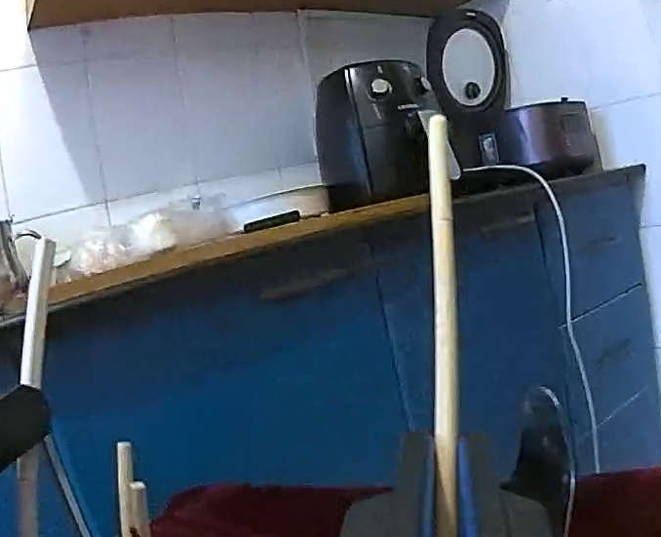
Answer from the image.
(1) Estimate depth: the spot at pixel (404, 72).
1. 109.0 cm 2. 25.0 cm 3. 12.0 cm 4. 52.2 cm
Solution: 1
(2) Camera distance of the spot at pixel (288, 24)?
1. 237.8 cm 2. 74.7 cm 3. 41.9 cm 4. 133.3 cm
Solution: 4
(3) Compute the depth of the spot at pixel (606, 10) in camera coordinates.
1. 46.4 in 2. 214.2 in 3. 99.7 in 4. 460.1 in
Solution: 1
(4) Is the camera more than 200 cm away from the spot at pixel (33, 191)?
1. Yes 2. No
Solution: 2
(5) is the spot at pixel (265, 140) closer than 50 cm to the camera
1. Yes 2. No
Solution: 2
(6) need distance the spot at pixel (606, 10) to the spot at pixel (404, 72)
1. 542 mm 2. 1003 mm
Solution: 1
